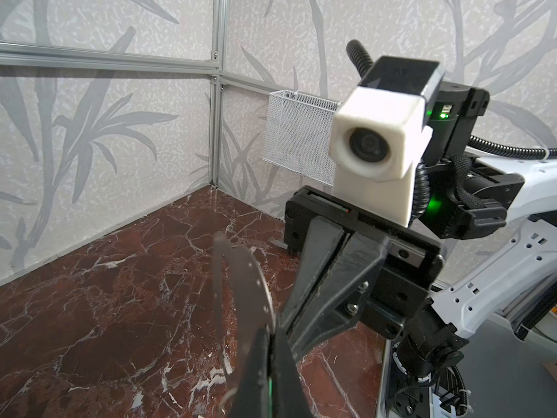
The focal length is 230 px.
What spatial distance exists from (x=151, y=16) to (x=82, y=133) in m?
0.312

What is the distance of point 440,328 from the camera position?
39.9cm

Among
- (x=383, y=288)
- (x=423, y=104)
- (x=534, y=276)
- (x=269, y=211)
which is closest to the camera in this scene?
(x=423, y=104)

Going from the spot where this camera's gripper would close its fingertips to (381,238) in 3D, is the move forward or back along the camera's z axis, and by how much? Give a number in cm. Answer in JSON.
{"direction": "forward", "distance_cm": 4.9}

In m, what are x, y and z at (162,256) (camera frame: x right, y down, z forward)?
(-0.295, 0.112, 0.587)

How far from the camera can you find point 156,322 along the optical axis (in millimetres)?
454

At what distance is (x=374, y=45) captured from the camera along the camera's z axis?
58.0 cm

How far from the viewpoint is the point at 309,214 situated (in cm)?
16.4

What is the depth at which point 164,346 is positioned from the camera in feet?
1.390

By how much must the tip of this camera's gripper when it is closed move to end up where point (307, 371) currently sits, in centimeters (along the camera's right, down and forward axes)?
(5.6, 23.2, 34.4)

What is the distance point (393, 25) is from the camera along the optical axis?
21.64 inches

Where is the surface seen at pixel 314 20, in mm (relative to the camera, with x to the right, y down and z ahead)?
(93, -464, 618)

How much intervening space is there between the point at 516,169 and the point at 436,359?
315 mm

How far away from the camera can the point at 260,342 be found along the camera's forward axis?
8.3 cm

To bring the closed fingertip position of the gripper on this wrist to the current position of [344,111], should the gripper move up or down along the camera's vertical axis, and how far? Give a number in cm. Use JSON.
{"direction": "up", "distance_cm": 9.2}

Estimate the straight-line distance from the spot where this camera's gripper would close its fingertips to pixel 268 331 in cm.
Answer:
0.9

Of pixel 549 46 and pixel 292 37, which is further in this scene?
pixel 292 37

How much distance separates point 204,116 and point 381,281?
82.0cm

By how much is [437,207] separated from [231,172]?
2.616 ft

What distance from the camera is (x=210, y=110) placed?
835 mm

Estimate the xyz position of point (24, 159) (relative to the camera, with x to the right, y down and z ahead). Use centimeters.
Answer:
(-50.3, -9.2, 44.8)

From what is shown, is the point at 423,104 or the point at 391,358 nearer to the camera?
the point at 423,104

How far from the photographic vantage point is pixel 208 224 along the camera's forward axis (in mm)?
721

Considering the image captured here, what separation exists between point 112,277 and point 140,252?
0.085 meters

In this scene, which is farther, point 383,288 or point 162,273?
point 162,273

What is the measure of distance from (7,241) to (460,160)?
76.7 centimetres

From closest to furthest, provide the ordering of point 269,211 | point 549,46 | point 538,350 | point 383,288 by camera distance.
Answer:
point 383,288
point 549,46
point 538,350
point 269,211
